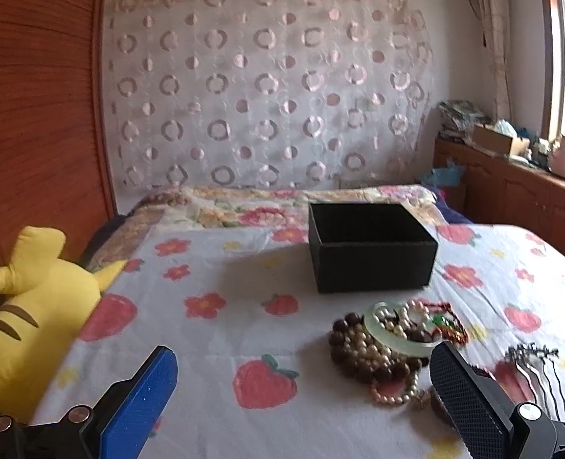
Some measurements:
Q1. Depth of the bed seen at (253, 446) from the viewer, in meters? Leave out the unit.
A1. 0.167

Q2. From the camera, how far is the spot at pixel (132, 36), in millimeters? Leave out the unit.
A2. 1690

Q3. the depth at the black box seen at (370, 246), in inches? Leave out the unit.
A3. 11.7

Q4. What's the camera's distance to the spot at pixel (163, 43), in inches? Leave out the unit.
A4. 69.0

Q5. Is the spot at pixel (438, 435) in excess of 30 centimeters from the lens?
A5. No.

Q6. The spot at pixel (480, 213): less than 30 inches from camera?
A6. No.

